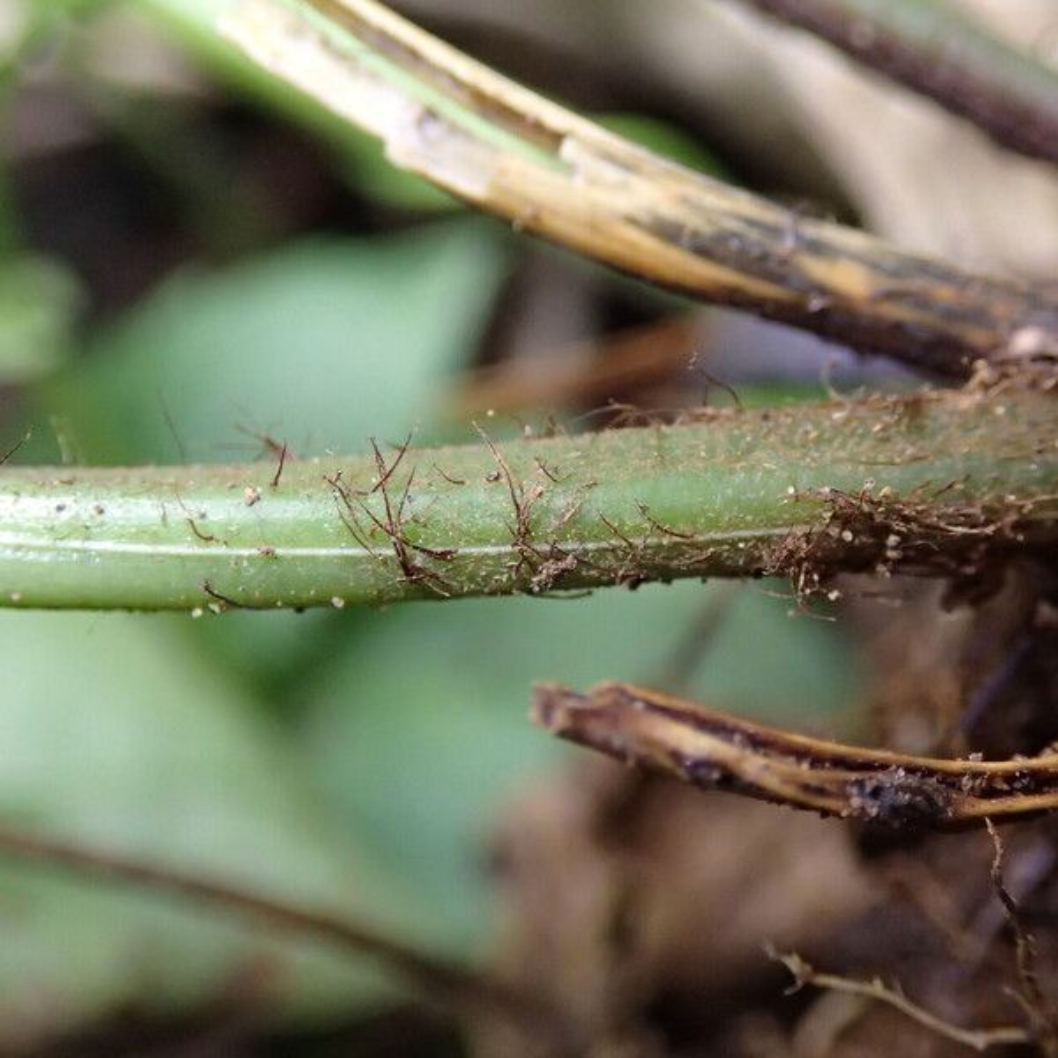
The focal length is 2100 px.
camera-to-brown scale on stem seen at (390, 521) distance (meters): 0.078
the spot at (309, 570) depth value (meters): 0.078
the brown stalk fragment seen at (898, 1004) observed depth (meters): 0.093
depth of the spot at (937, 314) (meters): 0.093
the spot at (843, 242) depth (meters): 0.093
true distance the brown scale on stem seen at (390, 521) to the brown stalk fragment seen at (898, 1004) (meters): 0.034
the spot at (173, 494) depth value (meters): 0.079
